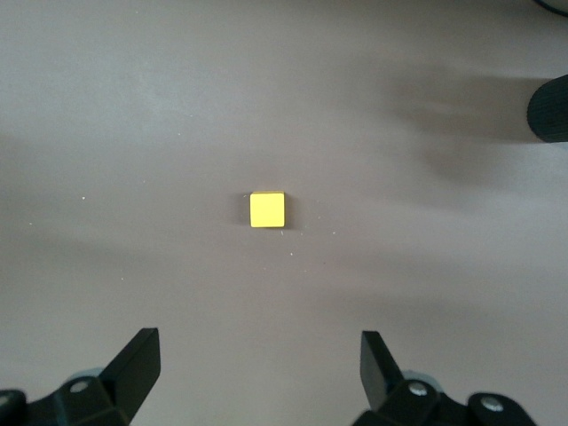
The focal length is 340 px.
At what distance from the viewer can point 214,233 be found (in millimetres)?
563

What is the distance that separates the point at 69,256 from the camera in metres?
0.573

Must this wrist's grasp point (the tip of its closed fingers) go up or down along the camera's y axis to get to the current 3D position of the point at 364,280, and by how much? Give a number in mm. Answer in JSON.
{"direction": "down", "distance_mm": 51}

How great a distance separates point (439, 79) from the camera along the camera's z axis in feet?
1.713

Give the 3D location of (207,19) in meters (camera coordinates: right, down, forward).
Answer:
(-0.119, -0.295, 0.515)

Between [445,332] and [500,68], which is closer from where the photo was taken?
[500,68]

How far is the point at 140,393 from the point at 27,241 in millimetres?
581

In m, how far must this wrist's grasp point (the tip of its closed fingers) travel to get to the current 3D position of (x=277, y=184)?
0.401

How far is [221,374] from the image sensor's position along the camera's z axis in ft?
1.966

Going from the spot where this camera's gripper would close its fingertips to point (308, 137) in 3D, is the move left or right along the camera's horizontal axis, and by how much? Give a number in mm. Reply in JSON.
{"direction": "right", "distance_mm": 45}

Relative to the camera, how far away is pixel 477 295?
57.1 cm

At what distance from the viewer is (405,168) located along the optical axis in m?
0.543

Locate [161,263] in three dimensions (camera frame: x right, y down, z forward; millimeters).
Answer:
(-209, 81, 572)

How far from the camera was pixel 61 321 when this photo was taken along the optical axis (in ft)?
1.935

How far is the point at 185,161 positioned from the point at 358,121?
280mm

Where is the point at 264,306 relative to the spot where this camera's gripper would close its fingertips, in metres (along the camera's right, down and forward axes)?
(-0.027, 0.096, 0.416)

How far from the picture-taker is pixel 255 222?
1.685ft

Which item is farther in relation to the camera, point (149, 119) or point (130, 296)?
point (130, 296)

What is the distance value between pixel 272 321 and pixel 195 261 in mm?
166

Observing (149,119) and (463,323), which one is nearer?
(149,119)

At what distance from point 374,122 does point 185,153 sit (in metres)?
0.301

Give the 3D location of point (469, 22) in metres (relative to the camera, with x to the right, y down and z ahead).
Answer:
(0.275, -0.288, 0.510)

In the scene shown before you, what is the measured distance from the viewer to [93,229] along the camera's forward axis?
0.565 meters

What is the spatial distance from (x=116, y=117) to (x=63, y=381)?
0.473 meters

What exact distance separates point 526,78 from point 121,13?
0.626 metres
